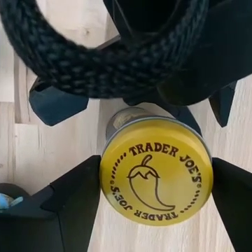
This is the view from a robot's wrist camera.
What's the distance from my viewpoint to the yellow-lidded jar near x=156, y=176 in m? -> I'd say 0.094m.
